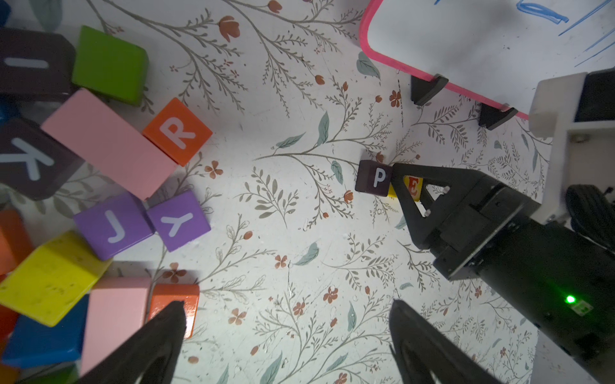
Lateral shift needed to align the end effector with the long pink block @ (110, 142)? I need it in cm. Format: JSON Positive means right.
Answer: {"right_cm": -10.5}
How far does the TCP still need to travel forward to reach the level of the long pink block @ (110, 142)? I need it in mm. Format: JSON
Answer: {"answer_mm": 60}
